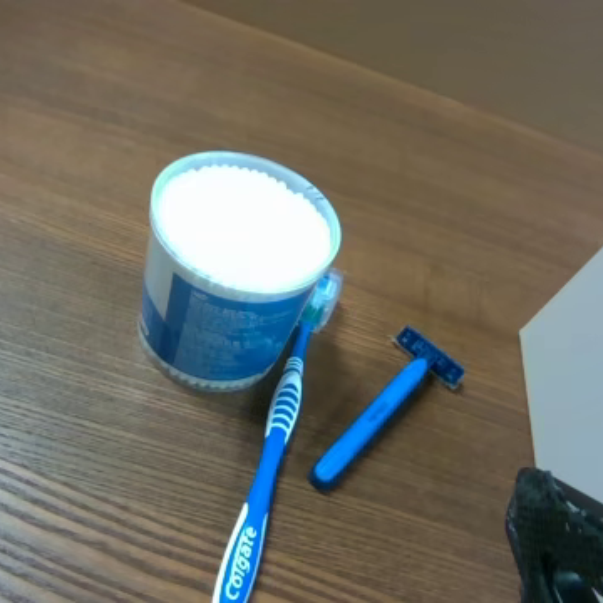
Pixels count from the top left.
Is it a move to the right to line the TCP up with the blue razor at (429, 362)?
A: Yes
B: No
Answer: A: Yes
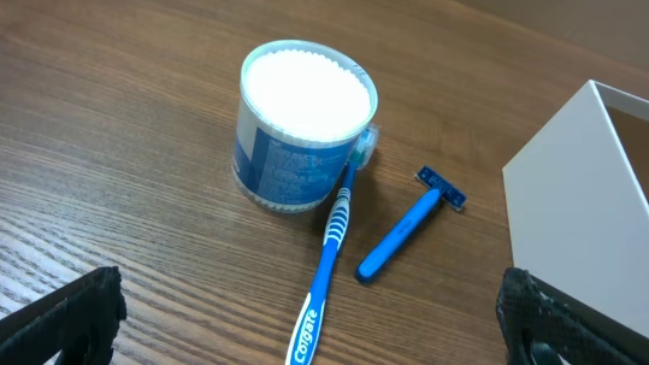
Is it a move to the right to line the TCP up with the blue razor at (441, 192)?
A: Yes
B: No
Answer: A: Yes
